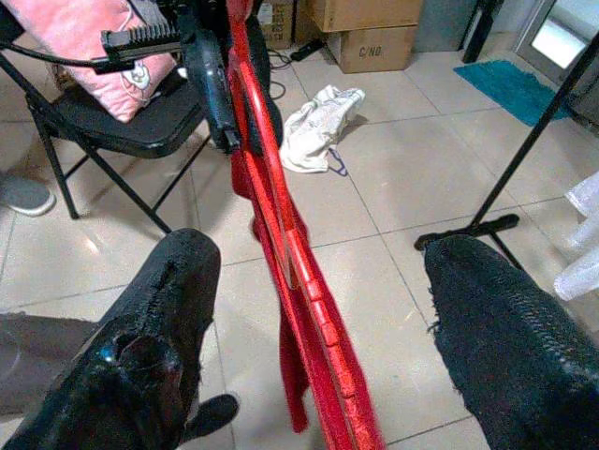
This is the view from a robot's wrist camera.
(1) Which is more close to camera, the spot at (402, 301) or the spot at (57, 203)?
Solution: The spot at (402, 301).
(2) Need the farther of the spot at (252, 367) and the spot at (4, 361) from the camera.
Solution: The spot at (252, 367).
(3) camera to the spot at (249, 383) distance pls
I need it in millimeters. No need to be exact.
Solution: 881 mm.
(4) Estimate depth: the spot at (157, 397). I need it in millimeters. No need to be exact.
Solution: 61 mm.
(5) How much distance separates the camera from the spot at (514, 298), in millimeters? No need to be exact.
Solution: 69 mm.
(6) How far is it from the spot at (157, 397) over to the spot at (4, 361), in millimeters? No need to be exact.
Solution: 346 mm.
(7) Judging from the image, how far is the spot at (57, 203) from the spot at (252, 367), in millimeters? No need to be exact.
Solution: 825 mm.
